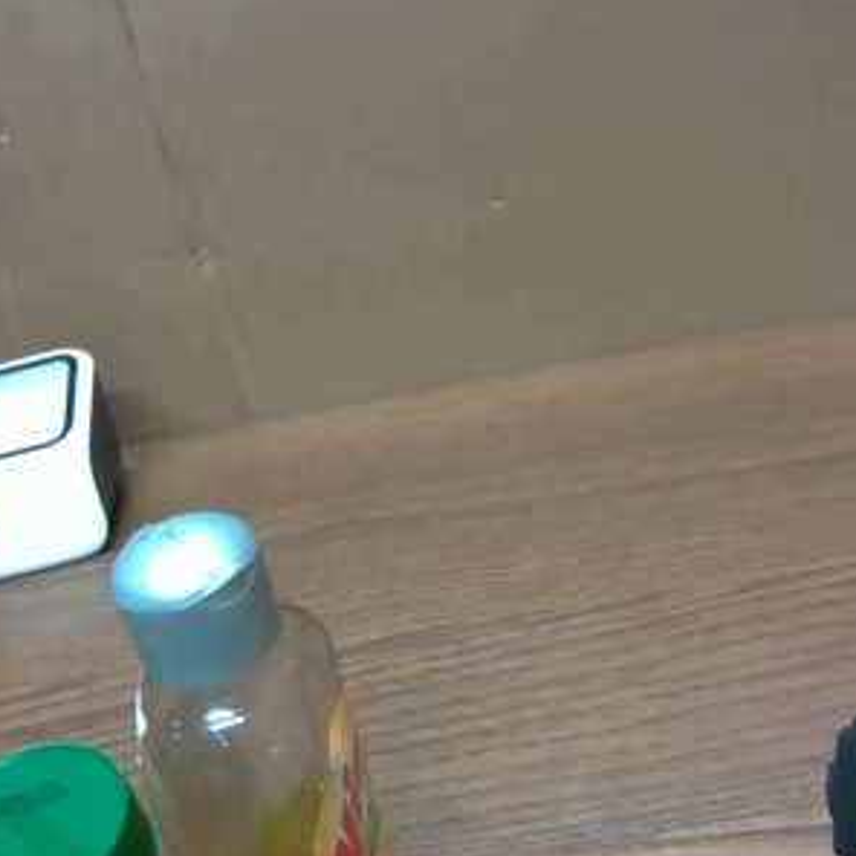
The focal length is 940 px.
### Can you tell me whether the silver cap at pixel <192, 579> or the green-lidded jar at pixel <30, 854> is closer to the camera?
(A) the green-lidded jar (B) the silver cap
B

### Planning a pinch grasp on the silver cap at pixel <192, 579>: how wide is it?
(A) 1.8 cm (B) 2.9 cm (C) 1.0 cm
B

